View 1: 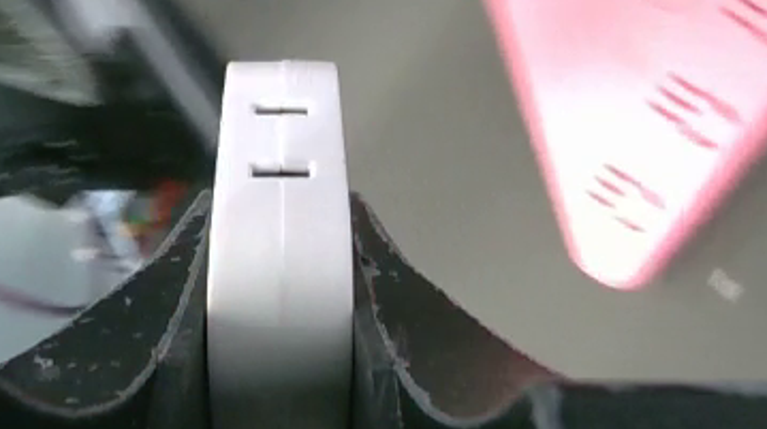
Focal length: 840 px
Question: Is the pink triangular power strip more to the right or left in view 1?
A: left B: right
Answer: B

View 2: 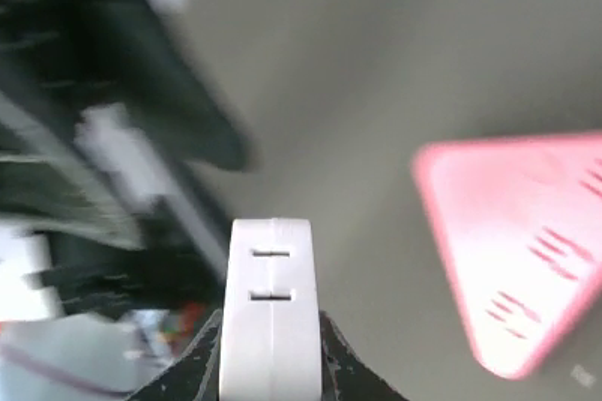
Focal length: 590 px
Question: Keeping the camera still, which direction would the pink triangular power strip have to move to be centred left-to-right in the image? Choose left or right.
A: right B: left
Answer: B

